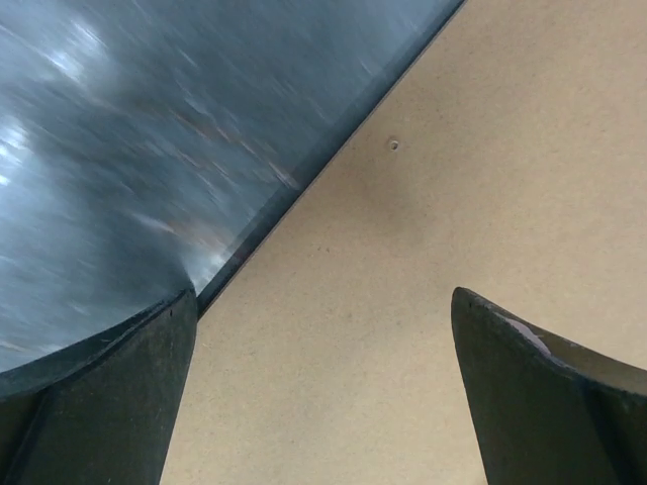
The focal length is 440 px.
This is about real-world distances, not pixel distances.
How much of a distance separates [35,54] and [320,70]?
71 millimetres

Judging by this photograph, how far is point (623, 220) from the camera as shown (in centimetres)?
19.8

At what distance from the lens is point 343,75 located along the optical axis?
0.128 meters

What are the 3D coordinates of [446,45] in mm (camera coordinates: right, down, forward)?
(38, -61, 134)

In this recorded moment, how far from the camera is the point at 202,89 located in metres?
0.118

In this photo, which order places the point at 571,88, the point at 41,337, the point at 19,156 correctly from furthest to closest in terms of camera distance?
the point at 571,88, the point at 41,337, the point at 19,156

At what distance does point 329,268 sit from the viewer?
6.05 inches

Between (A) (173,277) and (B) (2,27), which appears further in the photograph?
(A) (173,277)

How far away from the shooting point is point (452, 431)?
0.729ft

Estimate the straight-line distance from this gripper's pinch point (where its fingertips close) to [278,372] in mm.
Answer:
39

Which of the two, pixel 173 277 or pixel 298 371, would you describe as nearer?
pixel 173 277

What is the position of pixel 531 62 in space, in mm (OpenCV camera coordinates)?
(70, -61, 146)

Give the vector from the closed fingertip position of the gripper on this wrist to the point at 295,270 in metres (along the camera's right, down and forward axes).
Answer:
(-0.009, -0.009, 0.001)

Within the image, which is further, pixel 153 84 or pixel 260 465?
pixel 260 465

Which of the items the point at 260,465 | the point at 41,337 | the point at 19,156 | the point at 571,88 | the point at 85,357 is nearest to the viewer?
the point at 85,357

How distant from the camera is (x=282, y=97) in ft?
0.409

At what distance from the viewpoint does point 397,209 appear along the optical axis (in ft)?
0.500

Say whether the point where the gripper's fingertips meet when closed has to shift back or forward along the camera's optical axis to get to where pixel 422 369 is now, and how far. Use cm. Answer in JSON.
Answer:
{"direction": "forward", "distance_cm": 4.4}

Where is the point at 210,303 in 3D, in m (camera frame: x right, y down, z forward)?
(-0.037, 0.020, 0.146)

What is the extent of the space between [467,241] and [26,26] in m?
0.150

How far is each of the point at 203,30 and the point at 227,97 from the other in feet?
0.057

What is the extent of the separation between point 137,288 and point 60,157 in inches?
1.75

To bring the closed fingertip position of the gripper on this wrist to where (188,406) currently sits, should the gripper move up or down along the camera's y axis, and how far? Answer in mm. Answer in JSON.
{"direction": "down", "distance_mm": 42}

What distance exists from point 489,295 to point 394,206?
2.74 inches

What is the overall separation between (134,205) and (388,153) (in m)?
0.079

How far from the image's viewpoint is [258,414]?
0.568ft

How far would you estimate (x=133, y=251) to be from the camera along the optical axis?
0.131m
